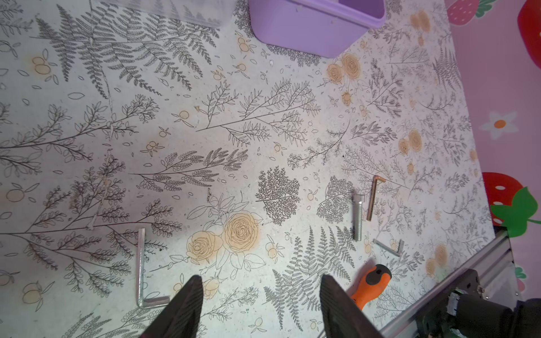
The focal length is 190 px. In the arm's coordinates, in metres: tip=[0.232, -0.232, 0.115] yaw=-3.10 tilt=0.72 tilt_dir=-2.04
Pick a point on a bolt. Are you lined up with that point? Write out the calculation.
Bolt: at (358, 216)
Where the gripper would land, going straight down: (218, 247)
Offset right in the picture: about 0.190 m
Offset up in the picture: about 0.024 m
Picture right, in the arm's axes = (cos(yaw), sin(yaw)) = (cos(-3.10), sin(-3.10)) = (-0.999, -0.042)
Picture up, in the arm's axes = (-sin(yaw), cos(yaw)) = (0.042, -0.999)
Move = offset right * picture right + offset up * picture up = 0.190 * (-0.999, -0.042) + 0.024 * (0.042, -0.999) = (-0.189, -0.032) m
New position = tip + move = (0.232, -0.232) + (-0.189, -0.032) = (0.043, -0.264) m
Length of the move = sqrt((-0.189)^2 + (-0.032)^2) = 0.192 m
Lined up (within 0.02 m)? 0.192 >= 0.02, so no
